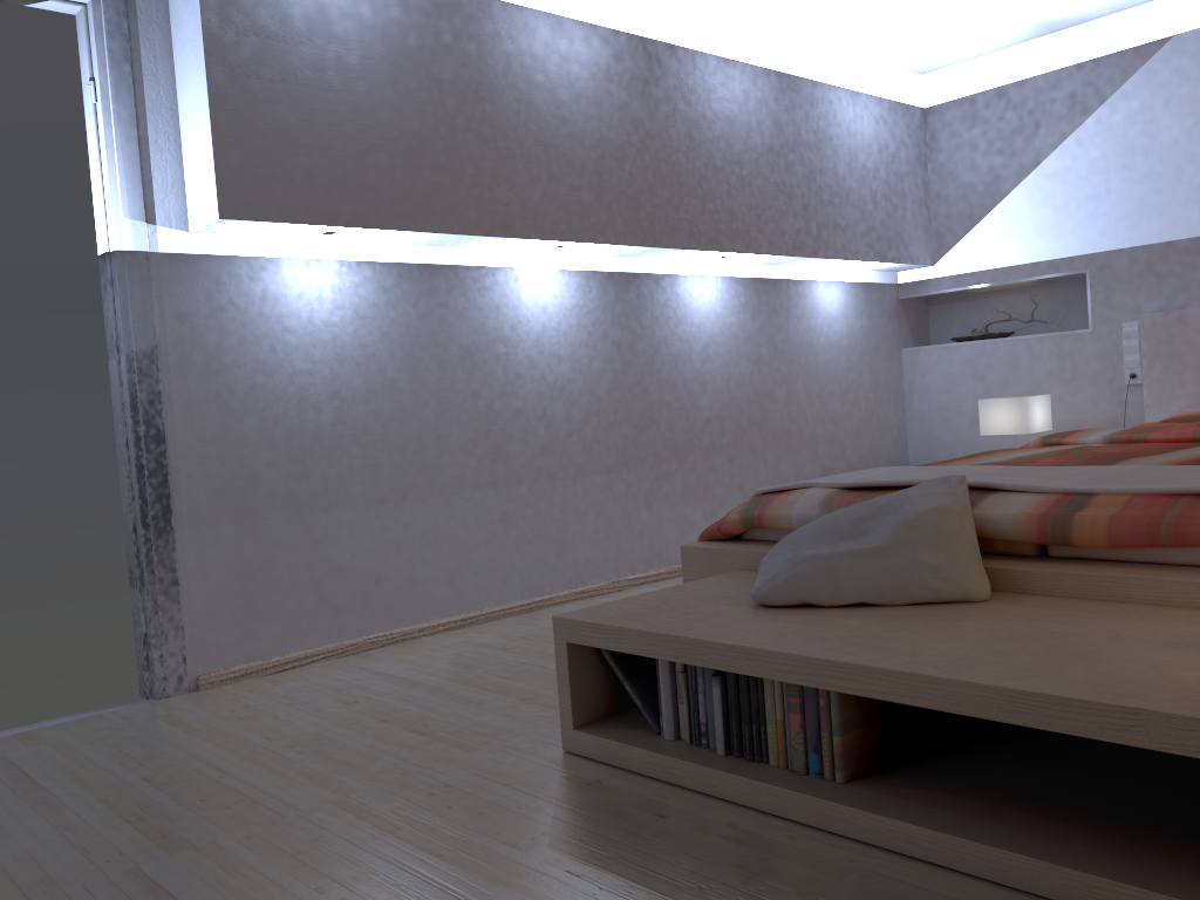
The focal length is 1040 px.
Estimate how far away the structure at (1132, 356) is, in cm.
483.0
